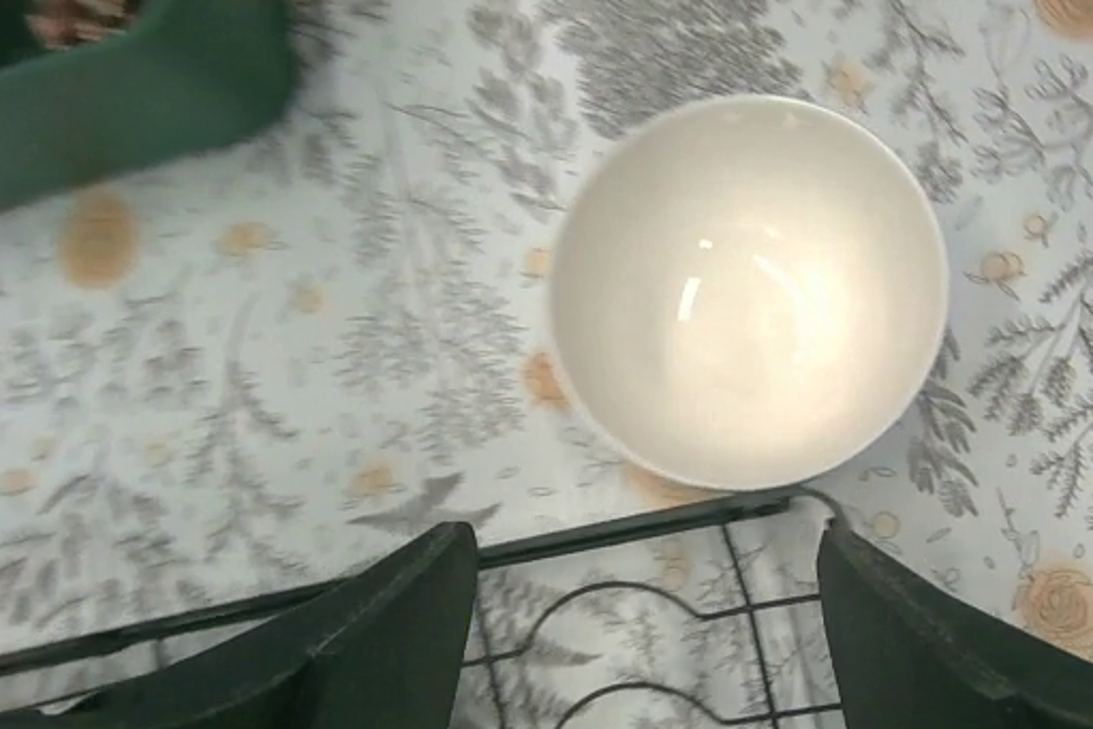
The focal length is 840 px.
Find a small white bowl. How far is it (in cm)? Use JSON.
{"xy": [751, 274], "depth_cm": 30.8}
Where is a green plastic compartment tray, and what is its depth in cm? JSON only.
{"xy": [202, 71], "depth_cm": 29.2}
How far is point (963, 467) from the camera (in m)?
0.292
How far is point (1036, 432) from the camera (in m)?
0.289
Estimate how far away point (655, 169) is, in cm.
26.1
